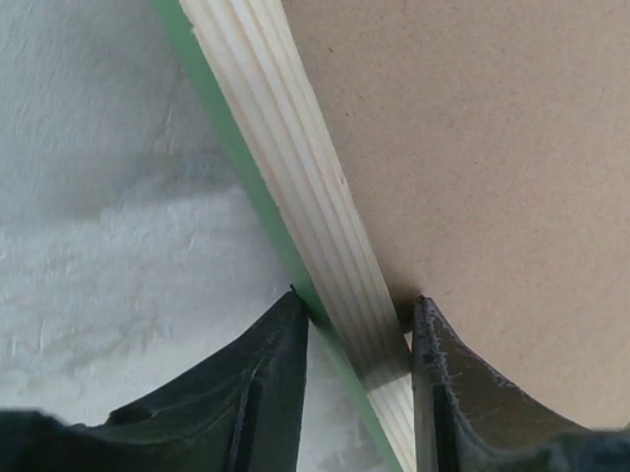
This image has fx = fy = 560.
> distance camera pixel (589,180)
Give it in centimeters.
17.1
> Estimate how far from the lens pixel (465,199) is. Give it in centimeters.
15.0
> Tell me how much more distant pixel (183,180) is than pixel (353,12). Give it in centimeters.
5.4
